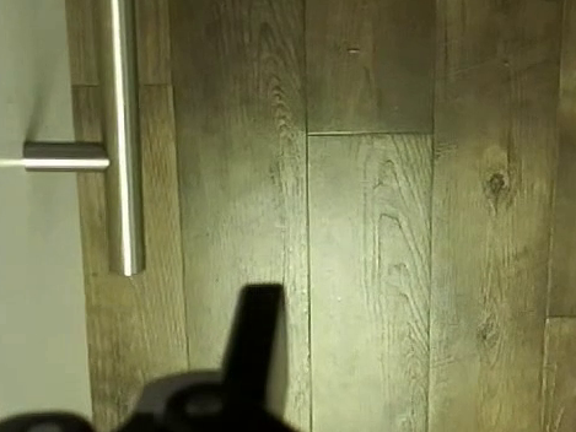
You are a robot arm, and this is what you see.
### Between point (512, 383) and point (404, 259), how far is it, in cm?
22.2

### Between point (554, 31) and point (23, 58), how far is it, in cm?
85.4

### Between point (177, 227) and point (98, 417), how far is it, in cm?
26.2

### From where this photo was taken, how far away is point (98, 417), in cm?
112.9

